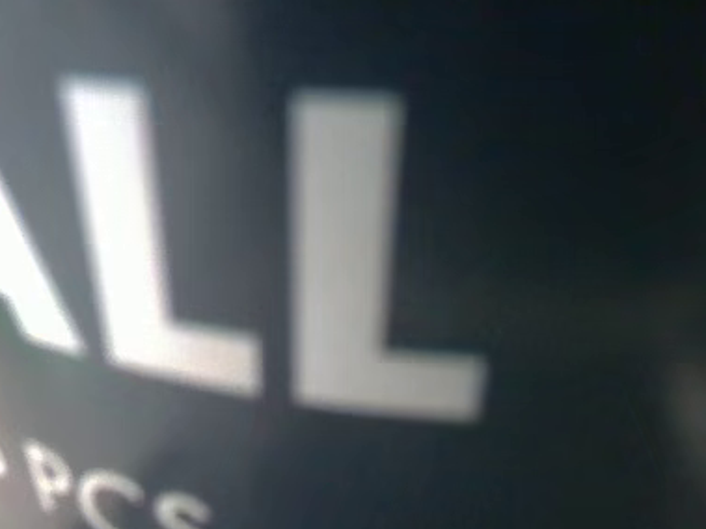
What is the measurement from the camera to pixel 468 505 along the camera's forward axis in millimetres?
60

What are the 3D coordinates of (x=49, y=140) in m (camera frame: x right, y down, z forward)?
(-0.023, -0.010, 0.056)

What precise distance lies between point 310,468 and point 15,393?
0.031 meters

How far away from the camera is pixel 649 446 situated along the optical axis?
5.8cm

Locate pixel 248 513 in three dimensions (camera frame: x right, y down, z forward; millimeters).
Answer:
(-9, 22, 64)

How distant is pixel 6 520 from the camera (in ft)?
0.259

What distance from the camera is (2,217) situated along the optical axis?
0.197 feet

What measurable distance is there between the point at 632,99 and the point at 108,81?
0.035 meters

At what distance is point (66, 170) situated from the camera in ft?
0.184

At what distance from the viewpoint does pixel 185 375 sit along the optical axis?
2.38 inches

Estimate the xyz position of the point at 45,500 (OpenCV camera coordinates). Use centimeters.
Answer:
(-3.3, 2.5, 7.4)

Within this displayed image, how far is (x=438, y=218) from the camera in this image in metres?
0.052

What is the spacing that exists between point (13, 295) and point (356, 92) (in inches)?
1.42

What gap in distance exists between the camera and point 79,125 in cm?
5.4

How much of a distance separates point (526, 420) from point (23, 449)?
5.0cm

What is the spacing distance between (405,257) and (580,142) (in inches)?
0.53

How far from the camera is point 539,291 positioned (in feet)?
0.175
